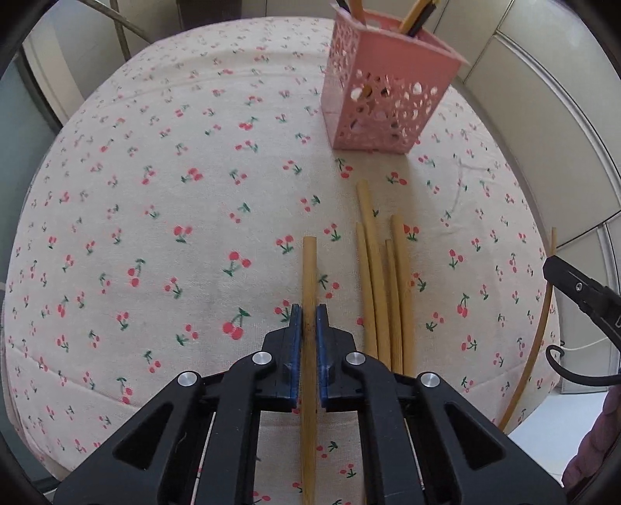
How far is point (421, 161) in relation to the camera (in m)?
0.182

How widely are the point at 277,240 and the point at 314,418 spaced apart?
0.351 feet

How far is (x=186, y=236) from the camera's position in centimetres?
13.7

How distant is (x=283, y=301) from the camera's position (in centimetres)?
13.2

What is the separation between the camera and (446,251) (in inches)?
6.15

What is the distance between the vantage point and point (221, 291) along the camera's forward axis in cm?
12.9

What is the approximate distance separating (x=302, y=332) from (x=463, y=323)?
11.4 centimetres

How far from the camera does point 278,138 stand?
0.560ft

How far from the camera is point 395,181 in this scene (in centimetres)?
17.0

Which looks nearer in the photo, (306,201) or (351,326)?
(351,326)

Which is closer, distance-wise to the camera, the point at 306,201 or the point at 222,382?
the point at 222,382

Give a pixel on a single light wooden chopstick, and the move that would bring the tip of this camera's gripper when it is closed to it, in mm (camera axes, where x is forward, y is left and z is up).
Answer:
(309, 268), offset (6, 0, 26)

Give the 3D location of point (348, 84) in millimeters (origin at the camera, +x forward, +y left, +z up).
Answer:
(115, -23, 101)

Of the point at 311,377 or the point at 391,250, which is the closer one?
the point at 311,377

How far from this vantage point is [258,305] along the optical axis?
0.426ft

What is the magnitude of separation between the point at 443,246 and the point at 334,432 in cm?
14.5

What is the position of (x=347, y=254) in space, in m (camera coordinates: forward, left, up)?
(0.146, -0.023, 0.000)

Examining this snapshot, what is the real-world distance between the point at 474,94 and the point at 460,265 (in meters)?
0.959
